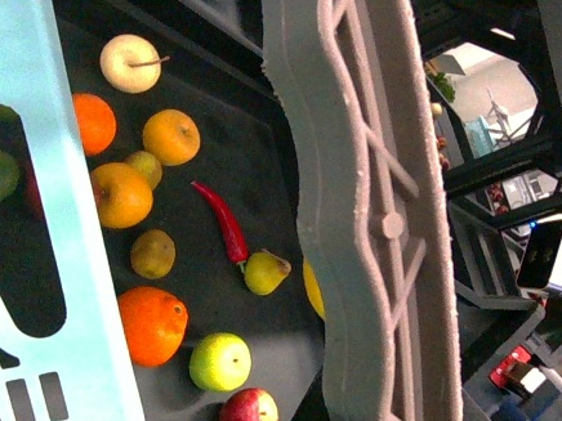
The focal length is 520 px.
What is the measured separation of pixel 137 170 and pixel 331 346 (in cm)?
63.5

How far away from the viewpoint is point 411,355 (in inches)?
2.63

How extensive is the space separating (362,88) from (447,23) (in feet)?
3.35

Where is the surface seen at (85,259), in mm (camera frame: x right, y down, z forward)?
(-85, 22, 232)

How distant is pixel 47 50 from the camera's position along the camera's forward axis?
0.737 feet

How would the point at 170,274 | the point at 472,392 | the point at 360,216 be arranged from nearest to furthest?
1. the point at 360,216
2. the point at 472,392
3. the point at 170,274

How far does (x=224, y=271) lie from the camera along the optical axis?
2.708ft

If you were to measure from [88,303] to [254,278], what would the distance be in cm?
61.3

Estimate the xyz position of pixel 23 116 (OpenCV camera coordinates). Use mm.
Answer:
(-108, -39, 230)

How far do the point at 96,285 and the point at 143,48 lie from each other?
59.2 cm

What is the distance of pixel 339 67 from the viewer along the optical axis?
0.07m

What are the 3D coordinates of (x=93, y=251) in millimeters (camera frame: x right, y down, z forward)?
(-82, 18, 233)

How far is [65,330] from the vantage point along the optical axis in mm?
236

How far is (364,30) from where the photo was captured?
0.07 metres

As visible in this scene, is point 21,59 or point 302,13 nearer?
point 302,13

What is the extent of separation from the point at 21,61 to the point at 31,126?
0.03 m

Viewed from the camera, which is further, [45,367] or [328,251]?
[45,367]

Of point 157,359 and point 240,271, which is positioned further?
point 240,271

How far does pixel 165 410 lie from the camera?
63.5cm

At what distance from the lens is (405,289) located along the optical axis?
0.07 m

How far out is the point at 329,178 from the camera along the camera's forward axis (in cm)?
6.7

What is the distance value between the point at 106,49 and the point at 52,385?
0.60 m

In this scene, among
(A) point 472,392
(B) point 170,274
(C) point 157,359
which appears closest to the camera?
(A) point 472,392
